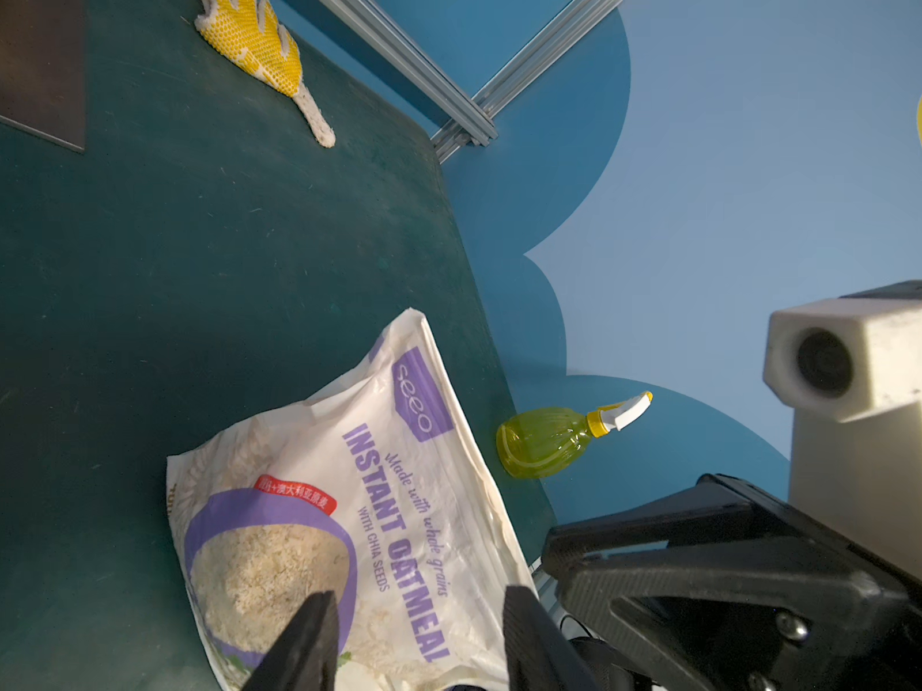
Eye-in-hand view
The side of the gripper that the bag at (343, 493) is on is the left.
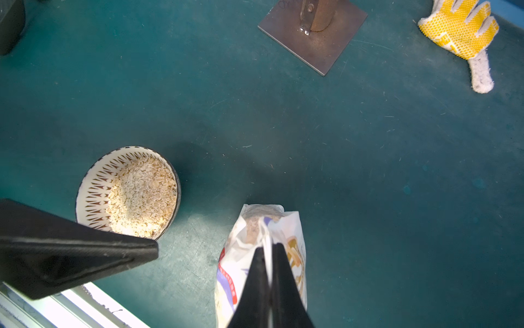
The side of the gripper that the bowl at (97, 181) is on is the left.
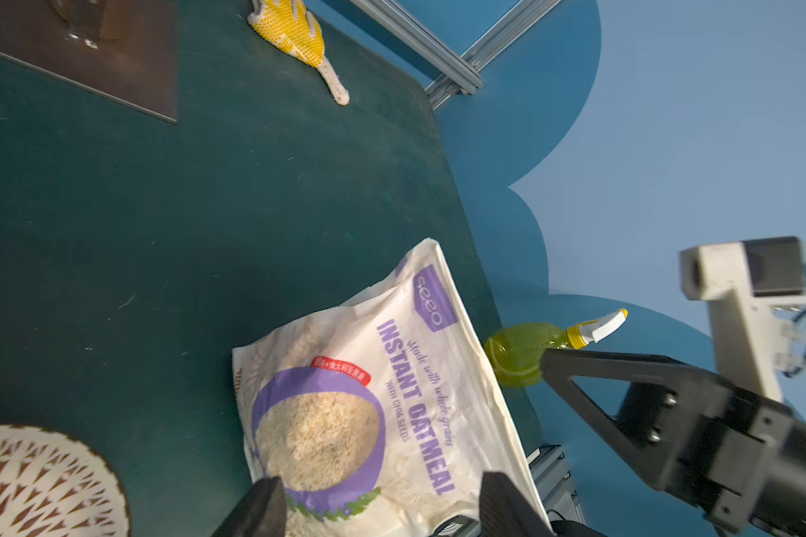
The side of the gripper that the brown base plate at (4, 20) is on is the left.
